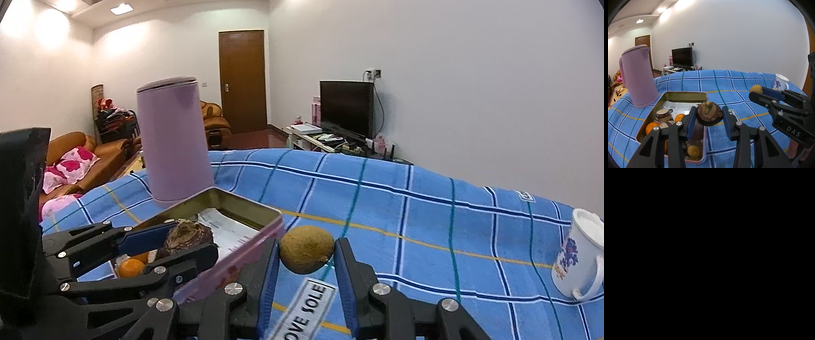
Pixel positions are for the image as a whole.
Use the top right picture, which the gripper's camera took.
### Would you say the dark brown scaly fruit at pixel <709, 113> is wider than 2 centimeters?
Yes.

### How do the yellow-brown fruit at pixel <693, 151> and the open pink tin at pixel <684, 95> compare, which is closer to the camera?
The yellow-brown fruit.

### Of the two, the blue plaid cloth at pixel <737, 84> and the dark brown scaly fruit at pixel <709, 113>, which is closest to the camera?
The dark brown scaly fruit.

